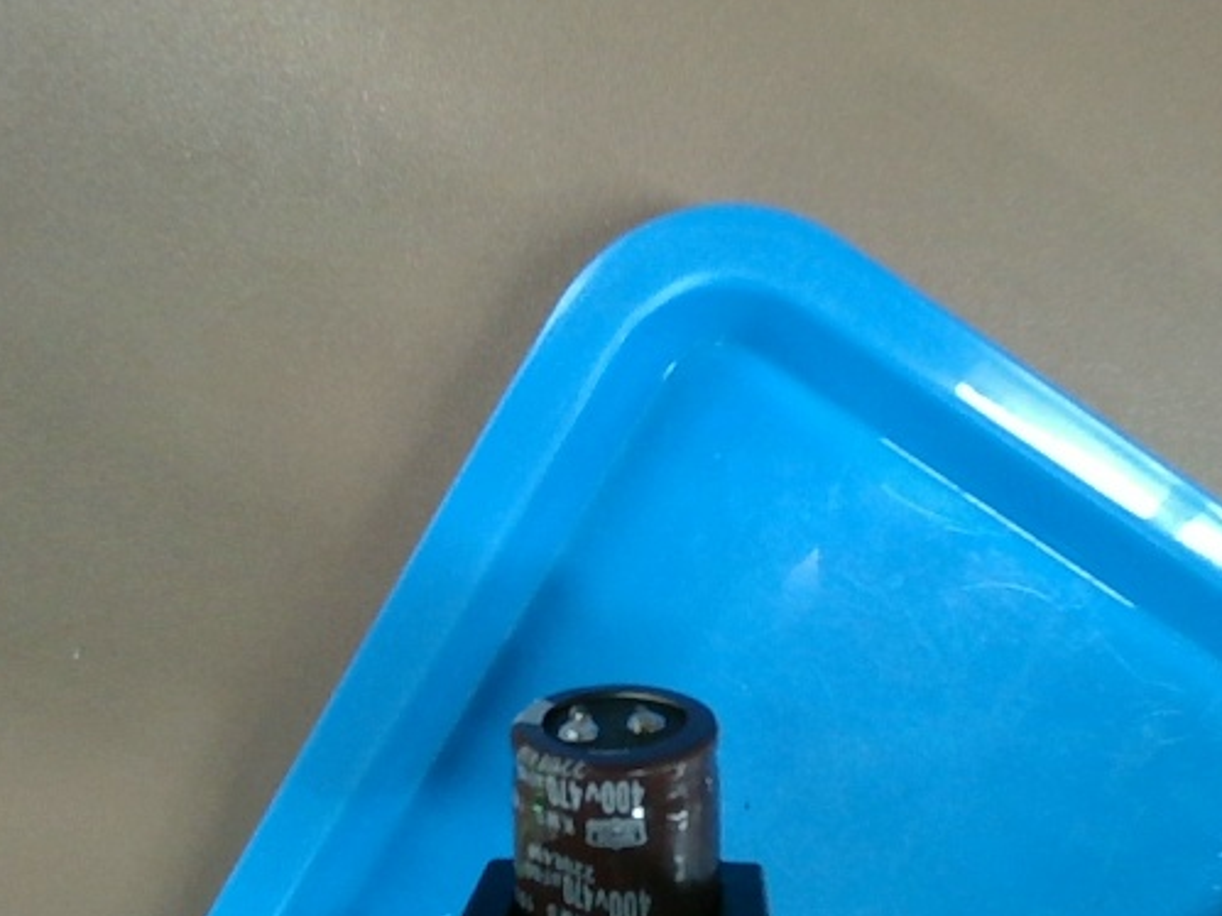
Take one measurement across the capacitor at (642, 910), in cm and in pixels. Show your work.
Real span ≈ 2.9 cm
Endpoints: (523, 912), (719, 909)
Span in the image = sqrt((719 - 523)^2 + (912 - 909)^2) = 196 px
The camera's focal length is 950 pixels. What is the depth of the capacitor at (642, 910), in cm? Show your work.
Distance from the camera = focal length * real span / span in the image = 950 * 2.9 / 196 = 14.1 cm
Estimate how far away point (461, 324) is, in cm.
20.0
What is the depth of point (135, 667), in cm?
21.7
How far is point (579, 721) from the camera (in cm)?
14.2
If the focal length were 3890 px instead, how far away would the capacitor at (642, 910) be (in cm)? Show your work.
Distance from the camera = focal length * real span / span in the image = 3890 * 2.9 / 196 = 57.6 cm
